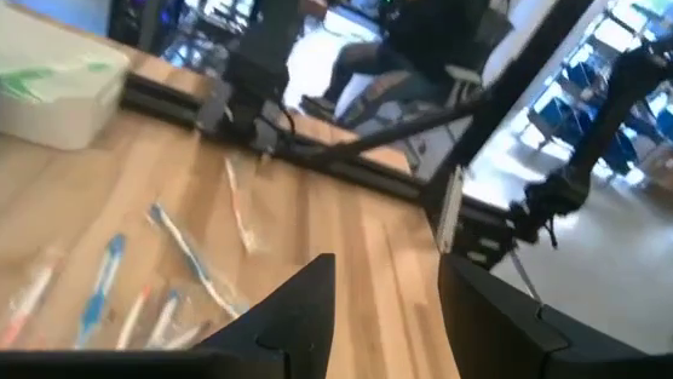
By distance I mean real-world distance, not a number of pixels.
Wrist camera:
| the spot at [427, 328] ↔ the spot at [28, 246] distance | 44.2 cm |
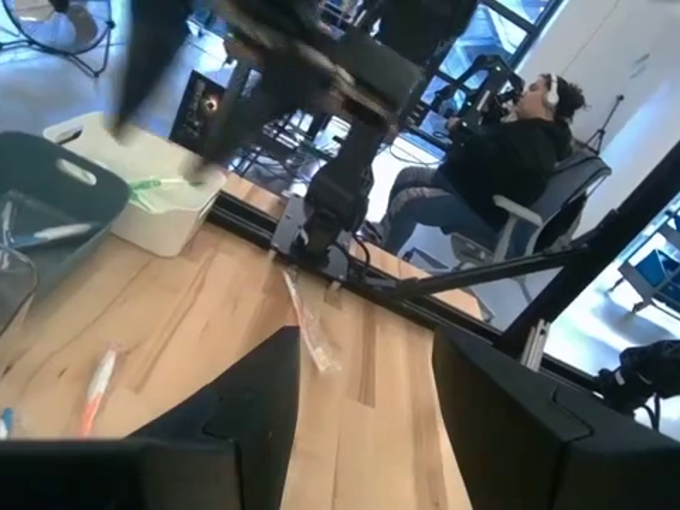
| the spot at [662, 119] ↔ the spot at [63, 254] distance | 466.2 cm |
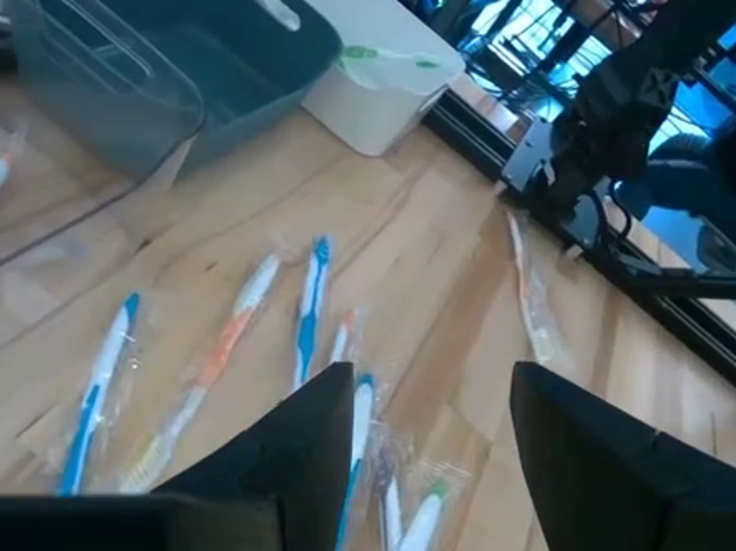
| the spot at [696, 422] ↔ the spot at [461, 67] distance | 41.4 cm |
